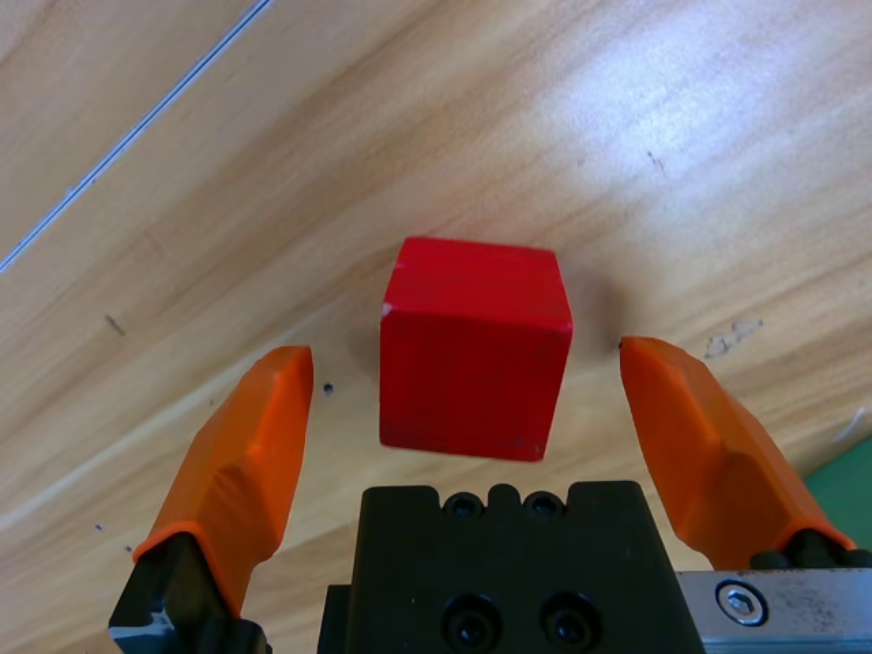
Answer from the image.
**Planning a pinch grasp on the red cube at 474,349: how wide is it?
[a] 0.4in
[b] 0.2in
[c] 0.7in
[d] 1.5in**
d

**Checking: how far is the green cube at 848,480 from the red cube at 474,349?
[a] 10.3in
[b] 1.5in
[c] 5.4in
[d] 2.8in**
c

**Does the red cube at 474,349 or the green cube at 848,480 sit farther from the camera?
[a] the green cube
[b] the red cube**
a

